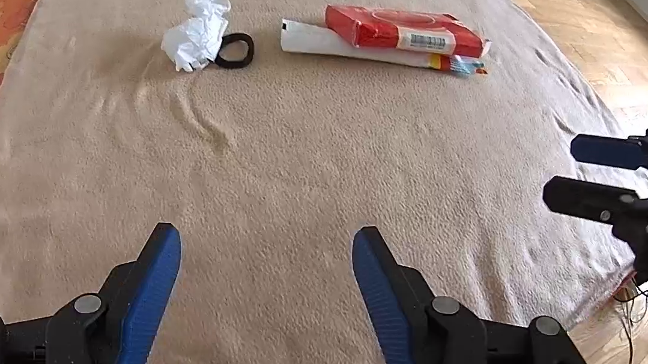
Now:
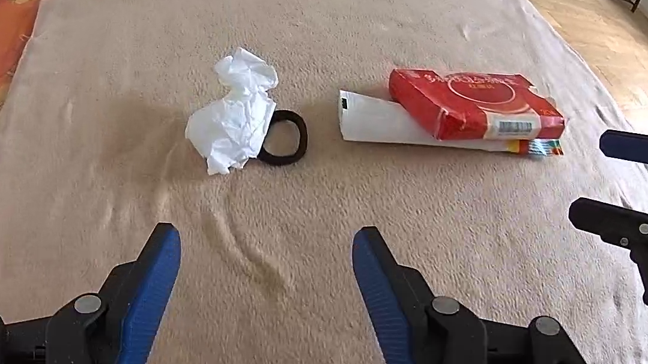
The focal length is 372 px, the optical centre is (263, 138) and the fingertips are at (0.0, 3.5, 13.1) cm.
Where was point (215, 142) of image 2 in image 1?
[181, 45]
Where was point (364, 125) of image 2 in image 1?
[299, 41]
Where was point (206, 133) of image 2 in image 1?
[175, 40]
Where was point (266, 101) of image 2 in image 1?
[220, 19]
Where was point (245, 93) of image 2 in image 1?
[204, 13]
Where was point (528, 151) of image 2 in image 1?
[451, 68]
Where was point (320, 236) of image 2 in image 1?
[260, 113]
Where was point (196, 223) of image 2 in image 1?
[165, 104]
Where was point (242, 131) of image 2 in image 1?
[201, 37]
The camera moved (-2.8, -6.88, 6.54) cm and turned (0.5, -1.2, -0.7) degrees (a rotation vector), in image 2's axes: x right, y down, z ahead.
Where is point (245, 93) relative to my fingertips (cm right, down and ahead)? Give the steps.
Same point in image 1: (204, 13)
Lens distortion: too large to triangulate
Depth ≈ 20.8 cm
Right of the camera = (x - centre x) × depth / focal length = (245 - 263) × 20.8 / 372 = -1.0 cm
Down from the camera = (y - centre y) × depth / focal length = (93 - 138) × 20.8 / 372 = -2.5 cm
Offset = (right, down, depth) - fingertips = (-1.0, -2.5, 20.8) - (0.0, 3.5, 13.1) = (-1.0, -6.0, 7.7) cm
Between the fingers? no
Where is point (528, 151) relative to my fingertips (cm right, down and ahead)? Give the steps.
Same point in image 1: (451, 68)
Lens distortion: too large to triangulate
Depth ≈ 23.3 cm
Right of the camera ≈ 20.5 cm
Down from the camera ≈ 1.0 cm
Offset = (right, down, depth) - fingertips = (20.5, 1.0, 23.3) - (0.0, 3.5, 13.1) = (20.5, -2.5, 10.2) cm
Between the fingers? no
